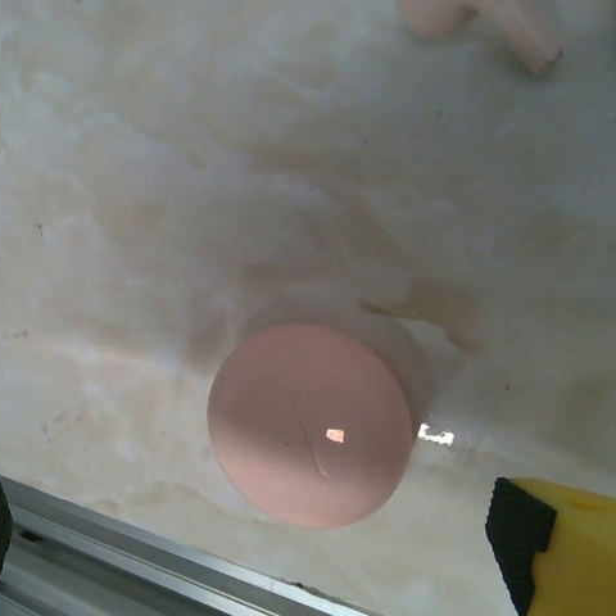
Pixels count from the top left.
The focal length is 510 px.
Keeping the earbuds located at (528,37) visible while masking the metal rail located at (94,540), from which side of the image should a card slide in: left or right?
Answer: Left
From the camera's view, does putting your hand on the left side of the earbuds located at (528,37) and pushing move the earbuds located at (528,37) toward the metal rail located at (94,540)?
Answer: No
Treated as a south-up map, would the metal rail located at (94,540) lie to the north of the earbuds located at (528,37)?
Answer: Yes
